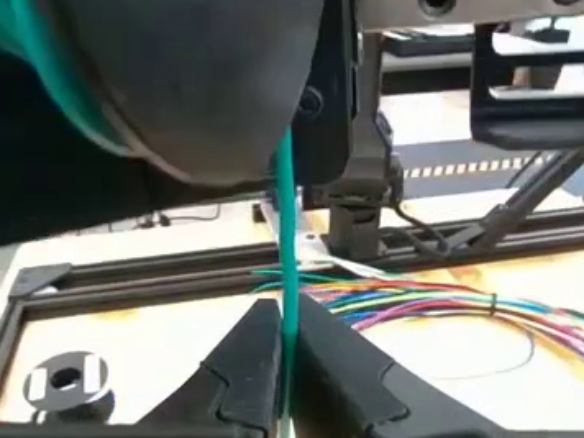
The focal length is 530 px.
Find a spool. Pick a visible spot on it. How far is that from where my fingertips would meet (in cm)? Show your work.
Where the fingertips would meet: pixel (286, 321), depth ≈ 11.0 cm
Spool: pixel (71, 396), depth ≈ 40.3 cm
Forward = object depth - fingertip depth = 40.3 - 11.0 = 29.3 cm
Right of the fingertips ≈ -13.6 cm
Down from the fingertips ≈ 10.9 cm
Total distance = sqrt(forward^2 + right^2 + down^2) = sqrt(29.3^2 + (-13.6)^2 + 10.9^2) = 34.1 cm
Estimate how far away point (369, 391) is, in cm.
6.6
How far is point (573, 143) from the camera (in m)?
0.098
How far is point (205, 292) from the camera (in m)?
0.567
